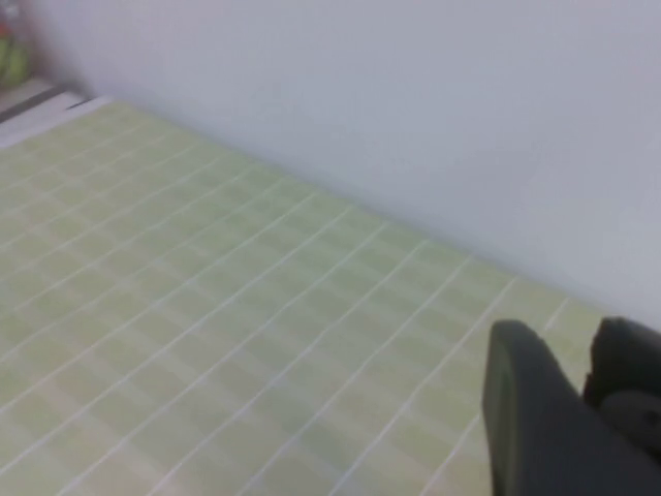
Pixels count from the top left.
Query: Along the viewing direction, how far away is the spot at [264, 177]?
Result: 0.742 m from the camera.
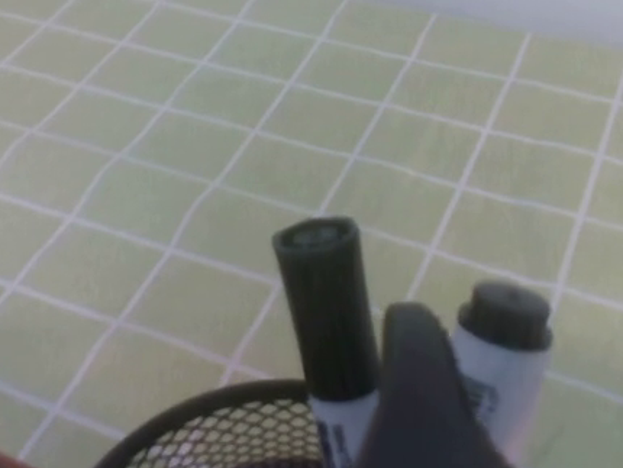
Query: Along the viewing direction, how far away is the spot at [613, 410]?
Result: 0.304 m from the camera.
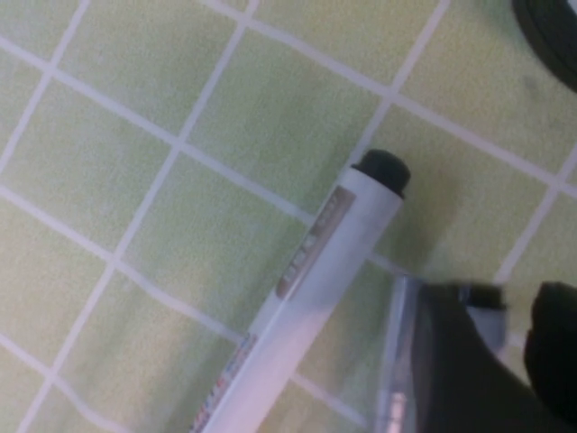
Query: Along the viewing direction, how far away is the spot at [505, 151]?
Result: 0.148 m from the camera.
